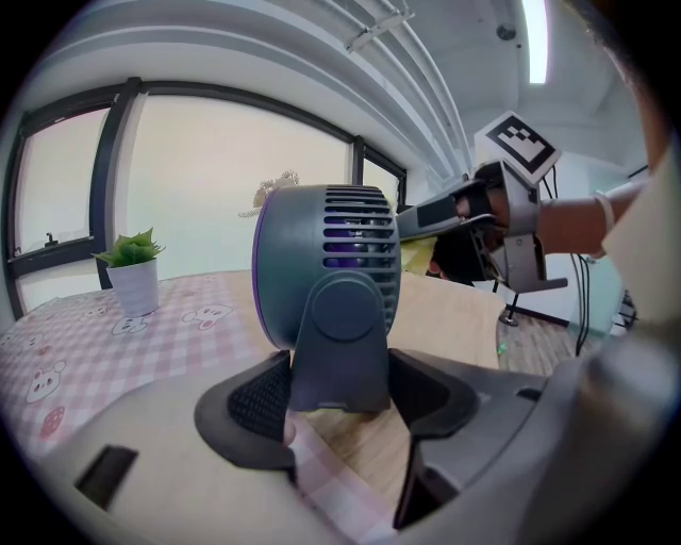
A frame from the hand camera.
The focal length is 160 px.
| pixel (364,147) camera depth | 128 cm |
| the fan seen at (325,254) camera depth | 8 cm |
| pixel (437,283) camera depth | 50 cm |
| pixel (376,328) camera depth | 7 cm |
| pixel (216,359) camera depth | 15 cm |
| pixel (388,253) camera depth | 8 cm |
